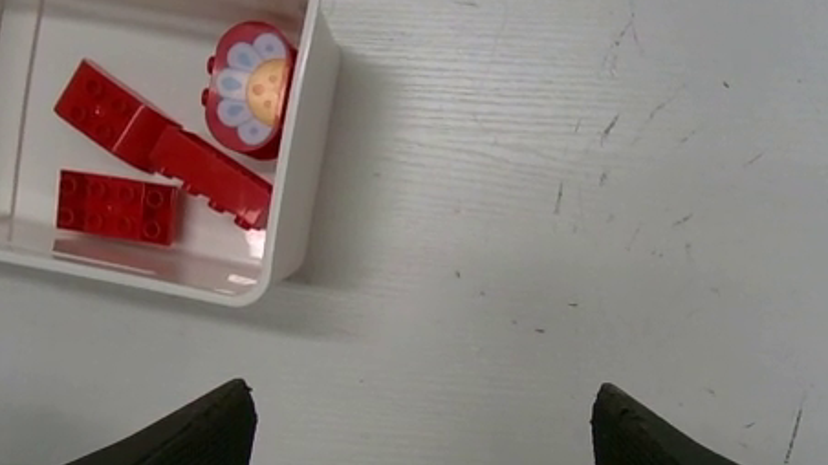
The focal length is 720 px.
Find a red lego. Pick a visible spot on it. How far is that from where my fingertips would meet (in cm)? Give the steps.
Where the fingertips would meet: pixel (420, 398), depth ≈ 14.9 cm
Red lego: pixel (118, 207), depth ≈ 37.3 cm
Forward = object depth - fingertip depth = 37.3 - 14.9 = 22.4 cm
Right of the fingertips ≈ -16.8 cm
Down from the fingertips ≈ -7.4 cm
Straight-line distance = √(forward² + right² + down²) = √(22.4² + (-16.8)² + (-7.4)²) = 29.0 cm
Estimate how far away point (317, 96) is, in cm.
32.8
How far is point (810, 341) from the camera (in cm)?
36.6
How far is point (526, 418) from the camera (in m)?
0.383
